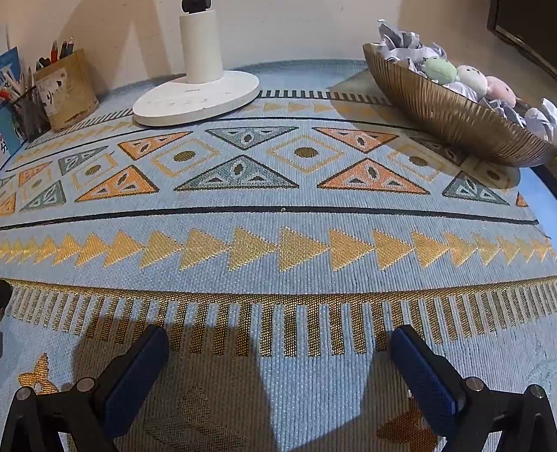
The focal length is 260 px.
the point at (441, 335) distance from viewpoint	98 millimetres.
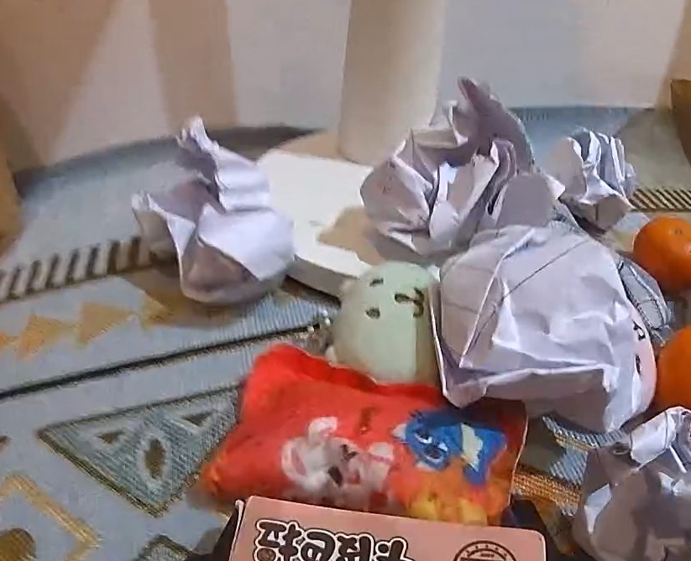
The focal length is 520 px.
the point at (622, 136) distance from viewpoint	354 millimetres.
